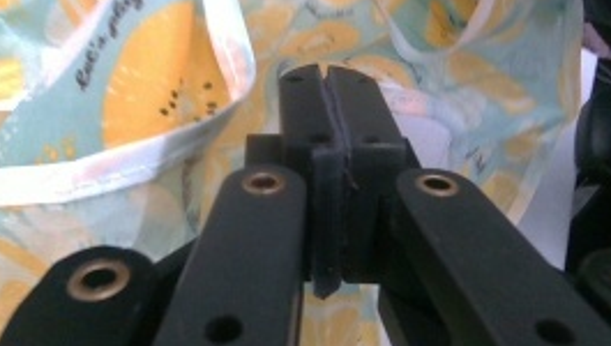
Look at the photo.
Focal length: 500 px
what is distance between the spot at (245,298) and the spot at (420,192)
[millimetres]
36 millimetres.
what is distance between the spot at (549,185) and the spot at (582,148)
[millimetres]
43 millimetres.
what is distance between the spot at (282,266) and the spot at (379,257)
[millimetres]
35 millimetres.
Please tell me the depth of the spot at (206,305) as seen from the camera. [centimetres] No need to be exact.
6 centimetres.
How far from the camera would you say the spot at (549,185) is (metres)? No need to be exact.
0.38 metres.
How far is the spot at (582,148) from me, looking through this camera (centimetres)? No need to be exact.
40 centimetres.
